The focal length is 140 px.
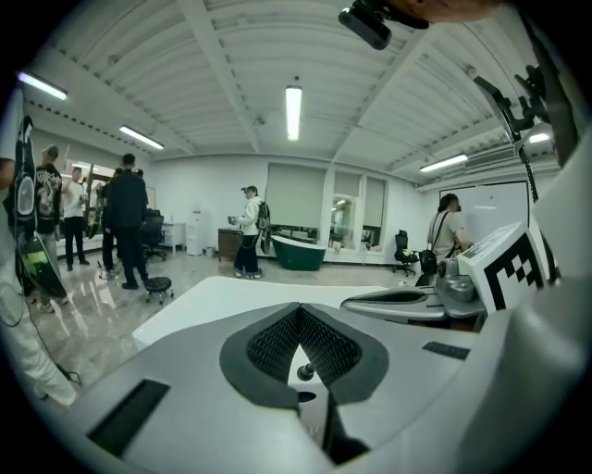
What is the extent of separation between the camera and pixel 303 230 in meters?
3.769

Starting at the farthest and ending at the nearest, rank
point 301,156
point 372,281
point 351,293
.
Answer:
point 301,156 > point 372,281 > point 351,293

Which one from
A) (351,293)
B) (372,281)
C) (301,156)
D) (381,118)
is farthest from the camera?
(301,156)

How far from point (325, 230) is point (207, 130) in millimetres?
3714

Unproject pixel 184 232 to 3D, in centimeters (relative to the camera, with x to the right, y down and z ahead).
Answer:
(-321.7, -8.0, 334.3)

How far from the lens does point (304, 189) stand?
143.01 inches

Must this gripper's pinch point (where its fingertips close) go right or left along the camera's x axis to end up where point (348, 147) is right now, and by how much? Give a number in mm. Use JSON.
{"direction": "right", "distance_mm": 1172}

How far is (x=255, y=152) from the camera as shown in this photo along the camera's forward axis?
10.234 feet

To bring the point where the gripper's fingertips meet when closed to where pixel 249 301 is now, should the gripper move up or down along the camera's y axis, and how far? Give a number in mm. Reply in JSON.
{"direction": "down", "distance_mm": 341}

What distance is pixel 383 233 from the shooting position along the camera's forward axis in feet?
12.404

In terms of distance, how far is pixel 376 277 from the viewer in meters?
2.932

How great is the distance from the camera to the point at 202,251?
324.2cm

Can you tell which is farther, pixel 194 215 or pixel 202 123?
pixel 194 215

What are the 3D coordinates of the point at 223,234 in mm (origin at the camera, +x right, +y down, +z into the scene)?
(-1643, -21, 2875)

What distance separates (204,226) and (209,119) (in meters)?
2.501

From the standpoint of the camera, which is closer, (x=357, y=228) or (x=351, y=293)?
(x=351, y=293)

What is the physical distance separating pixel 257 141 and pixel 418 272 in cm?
545.9

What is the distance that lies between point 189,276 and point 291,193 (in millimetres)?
2964

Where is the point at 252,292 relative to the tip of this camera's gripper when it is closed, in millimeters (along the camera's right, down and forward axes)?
(-312, 321, 757)

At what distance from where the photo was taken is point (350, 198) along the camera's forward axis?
12.131 ft

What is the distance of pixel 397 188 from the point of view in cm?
363.0

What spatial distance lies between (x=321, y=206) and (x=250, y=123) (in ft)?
8.420

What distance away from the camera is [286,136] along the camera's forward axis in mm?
2716

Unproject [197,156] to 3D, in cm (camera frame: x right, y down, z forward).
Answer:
(-286.8, -225.3, 318.7)

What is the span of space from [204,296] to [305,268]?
2.506m

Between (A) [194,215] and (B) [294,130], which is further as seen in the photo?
(A) [194,215]

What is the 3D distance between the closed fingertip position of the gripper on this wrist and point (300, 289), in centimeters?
92.5
